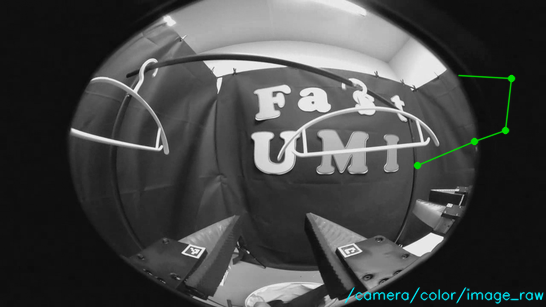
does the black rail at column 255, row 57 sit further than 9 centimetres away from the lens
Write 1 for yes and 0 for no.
1
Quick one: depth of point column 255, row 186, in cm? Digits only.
95.5
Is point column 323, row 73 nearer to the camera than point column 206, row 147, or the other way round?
point column 323, row 73
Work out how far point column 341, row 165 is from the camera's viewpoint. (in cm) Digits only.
80.6
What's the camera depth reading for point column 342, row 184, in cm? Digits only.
80.2
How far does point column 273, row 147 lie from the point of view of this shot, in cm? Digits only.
92.1
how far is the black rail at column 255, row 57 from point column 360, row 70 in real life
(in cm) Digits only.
141.1
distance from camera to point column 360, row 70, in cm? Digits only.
91.5
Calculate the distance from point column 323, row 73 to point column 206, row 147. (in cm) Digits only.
89.4
